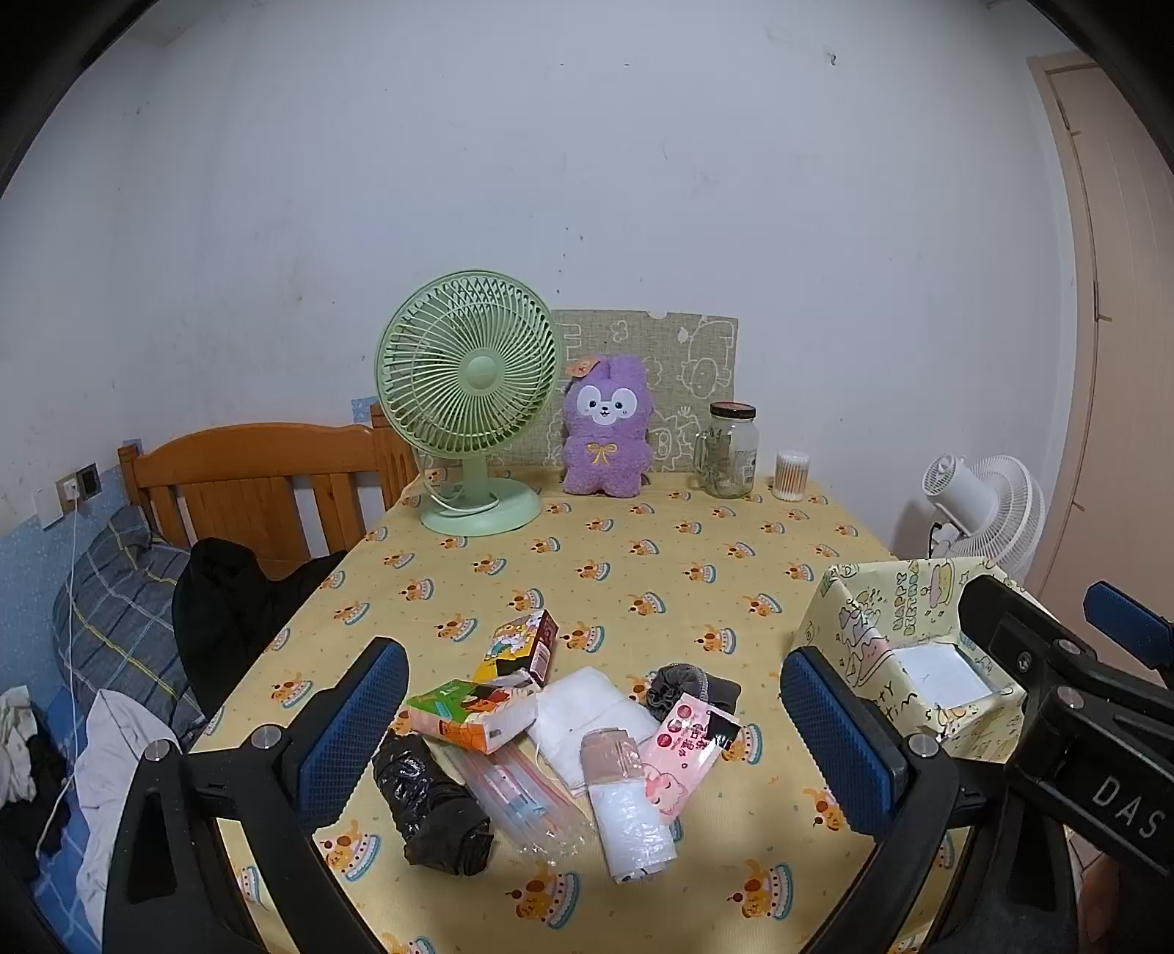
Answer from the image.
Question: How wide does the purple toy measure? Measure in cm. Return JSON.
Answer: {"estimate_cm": 12.6}

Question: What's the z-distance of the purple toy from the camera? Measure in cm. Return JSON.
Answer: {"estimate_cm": 66.9}

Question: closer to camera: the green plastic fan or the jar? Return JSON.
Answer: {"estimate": "green plastic fan"}

